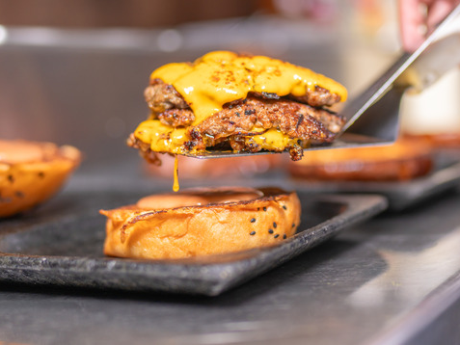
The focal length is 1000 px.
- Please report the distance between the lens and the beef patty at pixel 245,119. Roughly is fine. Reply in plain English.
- The distance between the lens and the beef patty at pixel 245,119 is 50 centimetres.
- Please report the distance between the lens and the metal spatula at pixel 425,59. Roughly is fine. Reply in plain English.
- The distance between the lens and the metal spatula at pixel 425,59 is 59 centimetres.
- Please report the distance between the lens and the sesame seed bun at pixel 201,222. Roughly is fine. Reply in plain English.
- The distance between the lens and the sesame seed bun at pixel 201,222 is 48 centimetres.
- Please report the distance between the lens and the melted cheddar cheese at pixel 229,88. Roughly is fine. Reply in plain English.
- The distance between the lens and the melted cheddar cheese at pixel 229,88 is 49 centimetres.
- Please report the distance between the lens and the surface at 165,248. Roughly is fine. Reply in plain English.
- The distance between the lens and the surface at 165,248 is 49 centimetres.
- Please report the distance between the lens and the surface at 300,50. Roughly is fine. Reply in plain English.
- The distance between the lens and the surface at 300,50 is 115 centimetres.
